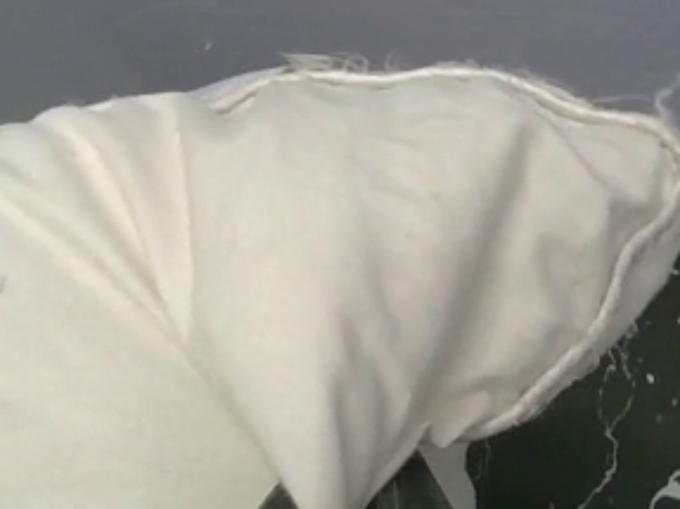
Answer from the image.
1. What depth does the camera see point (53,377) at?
18.6 cm
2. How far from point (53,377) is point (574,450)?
25.4 cm
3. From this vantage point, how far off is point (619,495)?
36.1 cm
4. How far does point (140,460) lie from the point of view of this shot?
17.2 cm
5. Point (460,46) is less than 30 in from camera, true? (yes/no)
Yes
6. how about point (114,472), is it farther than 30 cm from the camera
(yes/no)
No
